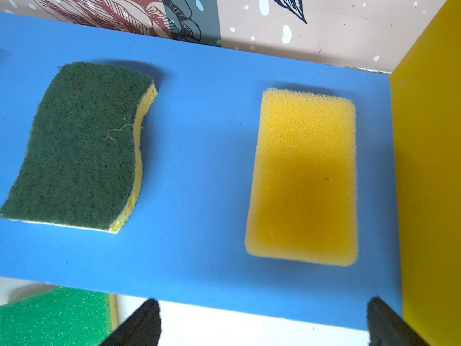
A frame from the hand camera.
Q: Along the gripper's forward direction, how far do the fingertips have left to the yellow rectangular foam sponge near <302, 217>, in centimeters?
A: Projected onto the approach axis, the distance from the fingertips to the yellow rectangular foam sponge near <302, 217> comes to 5.9 centimeters.
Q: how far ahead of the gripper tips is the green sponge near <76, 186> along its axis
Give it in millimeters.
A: Depth-wise, along the approach, the green sponge near <76, 186> lies in front of the fingers by 68 millimeters.
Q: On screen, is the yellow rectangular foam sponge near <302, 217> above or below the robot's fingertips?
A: The yellow rectangular foam sponge near <302, 217> appears above the robot's fingertips in the frame.
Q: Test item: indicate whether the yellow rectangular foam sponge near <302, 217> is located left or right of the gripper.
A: In the photo, the yellow rectangular foam sponge near <302, 217> is found to the right of the gripper.
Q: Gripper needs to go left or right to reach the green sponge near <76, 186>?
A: With the gripper as reference, the green sponge near <76, 186> sits to the left.
